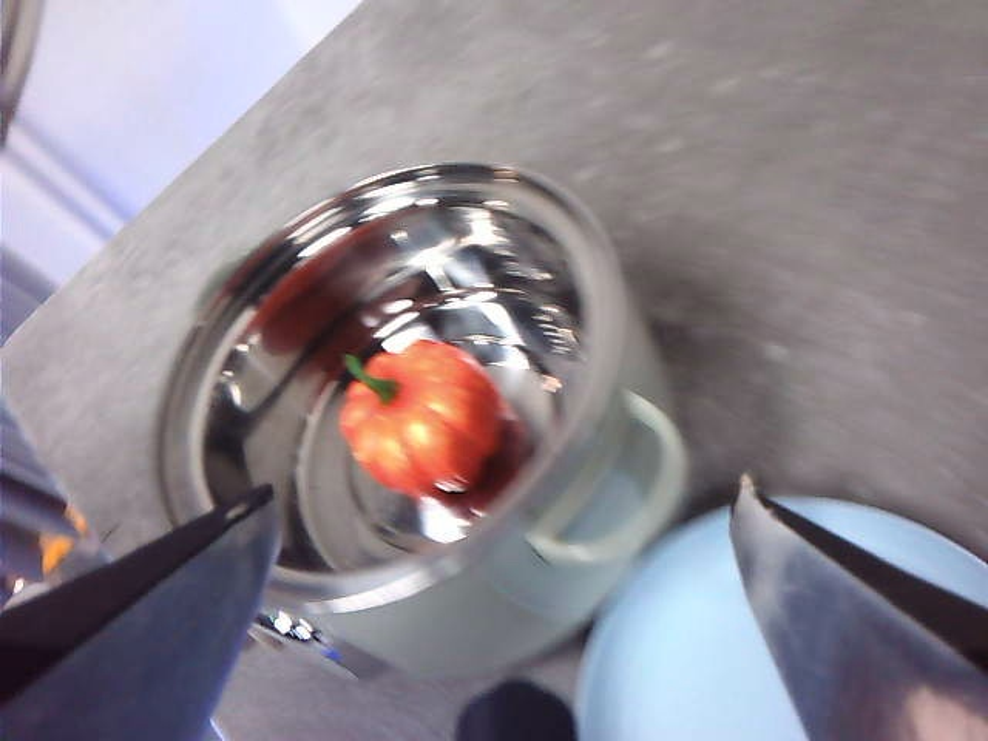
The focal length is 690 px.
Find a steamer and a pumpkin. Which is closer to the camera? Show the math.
Steamer: at (618, 511), depth ≈ 28.2 cm
Pumpkin: at (420, 414), depth ≈ 33.3 cm
Comparison: 28.2 < 33.3
Closer: steamer
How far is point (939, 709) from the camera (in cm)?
7.5
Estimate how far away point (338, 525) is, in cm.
38.5
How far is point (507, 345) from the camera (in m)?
0.430
